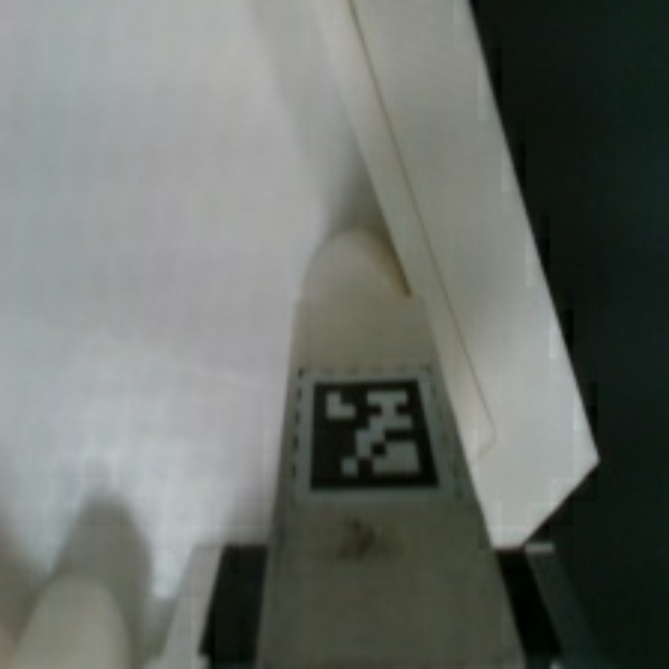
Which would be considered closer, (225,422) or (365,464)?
(365,464)

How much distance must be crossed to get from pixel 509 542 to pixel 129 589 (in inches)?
4.84

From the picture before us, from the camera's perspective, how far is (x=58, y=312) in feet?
0.46

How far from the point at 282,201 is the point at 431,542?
0.276 ft

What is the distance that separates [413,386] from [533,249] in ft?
0.15

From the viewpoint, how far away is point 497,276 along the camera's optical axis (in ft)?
0.37

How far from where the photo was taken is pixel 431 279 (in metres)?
0.11

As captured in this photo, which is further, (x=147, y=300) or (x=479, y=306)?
(x=147, y=300)

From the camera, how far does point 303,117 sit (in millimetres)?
129

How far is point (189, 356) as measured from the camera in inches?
5.64

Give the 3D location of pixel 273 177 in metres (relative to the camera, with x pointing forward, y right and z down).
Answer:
(0.132, -0.019, -0.024)

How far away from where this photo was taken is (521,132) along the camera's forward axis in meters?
0.13

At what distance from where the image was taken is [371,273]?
4.89 inches

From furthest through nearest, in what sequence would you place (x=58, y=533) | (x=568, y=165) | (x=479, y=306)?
1. (x=58, y=533)
2. (x=568, y=165)
3. (x=479, y=306)

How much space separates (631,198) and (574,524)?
0.06m

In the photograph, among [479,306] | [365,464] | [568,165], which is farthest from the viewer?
[568,165]

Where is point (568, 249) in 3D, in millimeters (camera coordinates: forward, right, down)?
(139, 67, -13)

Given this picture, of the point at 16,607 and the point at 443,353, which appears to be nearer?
the point at 443,353

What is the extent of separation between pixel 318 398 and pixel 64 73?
9.3 cm

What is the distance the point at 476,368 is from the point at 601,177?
5.3cm

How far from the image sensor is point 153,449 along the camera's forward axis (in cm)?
15.0

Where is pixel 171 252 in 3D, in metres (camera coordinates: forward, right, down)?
(0.136, -0.048, -0.012)

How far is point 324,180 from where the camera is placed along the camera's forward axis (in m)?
0.13
